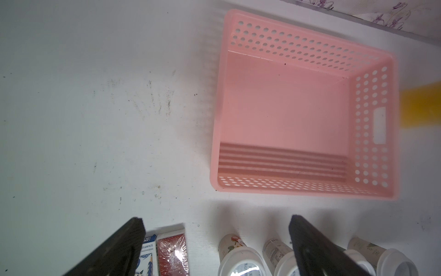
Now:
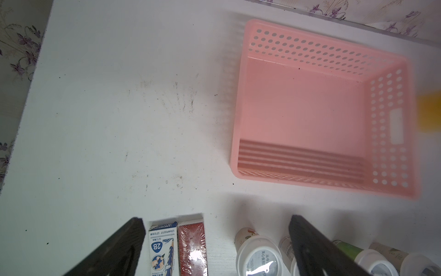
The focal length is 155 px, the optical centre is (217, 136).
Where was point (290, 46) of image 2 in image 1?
[275, 40]
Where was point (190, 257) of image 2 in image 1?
[171, 270]
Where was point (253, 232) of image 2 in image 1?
[236, 241]
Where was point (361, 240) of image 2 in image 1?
[341, 237]
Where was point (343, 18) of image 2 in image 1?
[331, 8]
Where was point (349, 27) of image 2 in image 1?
[337, 18]
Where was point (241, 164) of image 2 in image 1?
[223, 169]
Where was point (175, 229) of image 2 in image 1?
[154, 243]
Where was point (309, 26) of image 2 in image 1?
[295, 17]
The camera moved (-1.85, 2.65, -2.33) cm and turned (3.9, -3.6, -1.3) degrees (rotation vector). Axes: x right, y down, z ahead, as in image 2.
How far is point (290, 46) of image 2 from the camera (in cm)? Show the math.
Same point in image 1: (275, 40)
Lens distortion: small, but non-square pixels can throw off triangulation
Depth ≈ 30.5 cm
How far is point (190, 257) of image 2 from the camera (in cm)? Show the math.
Same point in image 1: (171, 270)
Lens distortion: small, but non-square pixels can throw off triangulation
Depth ≈ 26.8 cm
